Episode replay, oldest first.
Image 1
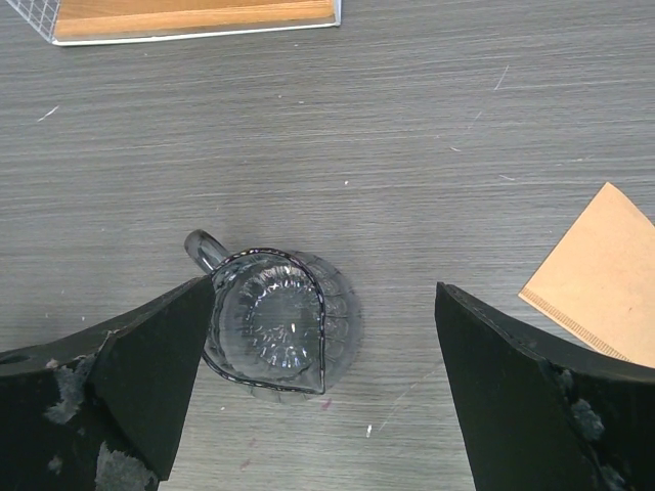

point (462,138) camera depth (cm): 33.8
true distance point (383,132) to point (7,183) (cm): 35.7
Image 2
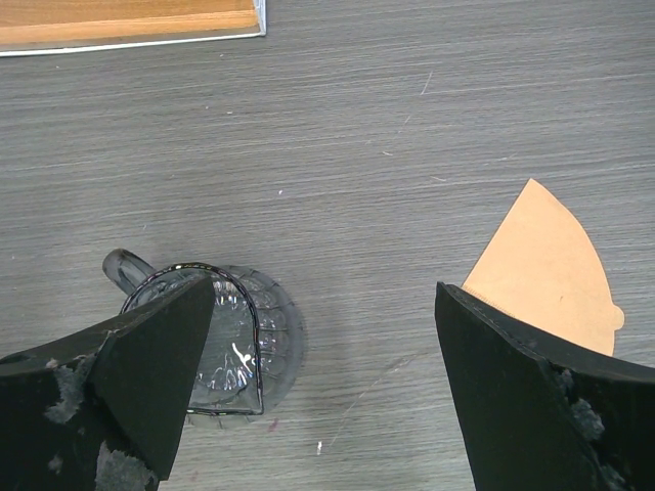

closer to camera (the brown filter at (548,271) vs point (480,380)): point (480,380)
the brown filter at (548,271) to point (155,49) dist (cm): 39.7
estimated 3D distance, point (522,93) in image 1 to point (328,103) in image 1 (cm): 16.9
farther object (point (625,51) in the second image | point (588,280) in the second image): point (625,51) in the second image
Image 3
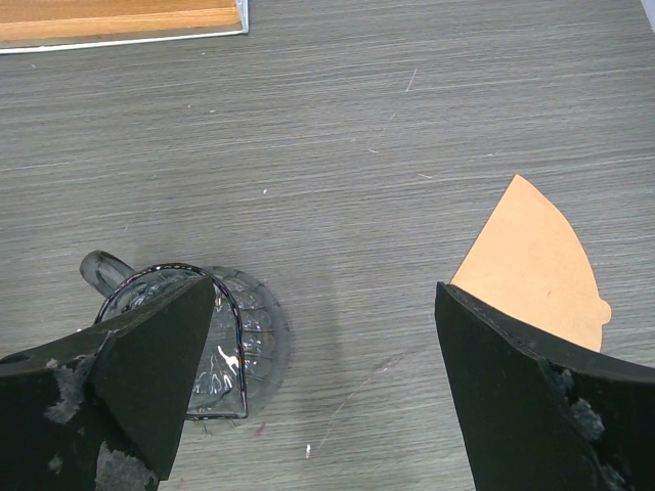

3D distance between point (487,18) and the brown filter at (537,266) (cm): 24.4
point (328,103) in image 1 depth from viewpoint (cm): 36.1
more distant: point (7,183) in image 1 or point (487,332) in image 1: point (7,183) in image 1
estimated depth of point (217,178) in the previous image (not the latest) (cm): 33.4
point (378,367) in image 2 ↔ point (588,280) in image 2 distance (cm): 17.5
